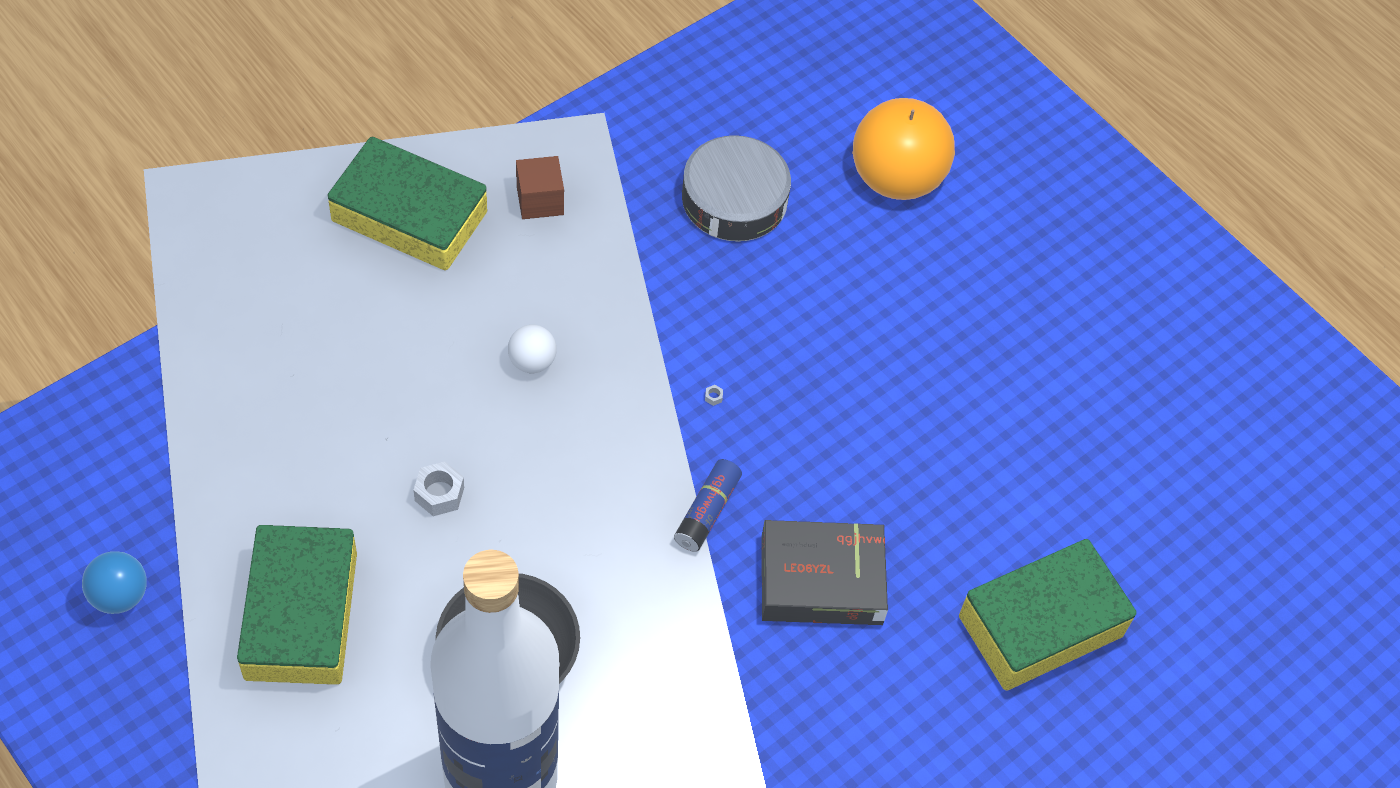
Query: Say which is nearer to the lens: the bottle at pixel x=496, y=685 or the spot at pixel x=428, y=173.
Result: The bottle at pixel x=496, y=685
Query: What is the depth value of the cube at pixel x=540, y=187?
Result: 5.1 ft
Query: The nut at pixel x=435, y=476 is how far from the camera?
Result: 4.8 ft
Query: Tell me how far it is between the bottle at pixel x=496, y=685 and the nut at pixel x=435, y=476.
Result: 1.1 ft
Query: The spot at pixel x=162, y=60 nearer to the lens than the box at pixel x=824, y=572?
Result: Nope
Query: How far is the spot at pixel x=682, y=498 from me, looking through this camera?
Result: 4.8 ft
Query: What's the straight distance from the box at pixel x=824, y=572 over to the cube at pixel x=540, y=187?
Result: 1.3 ft
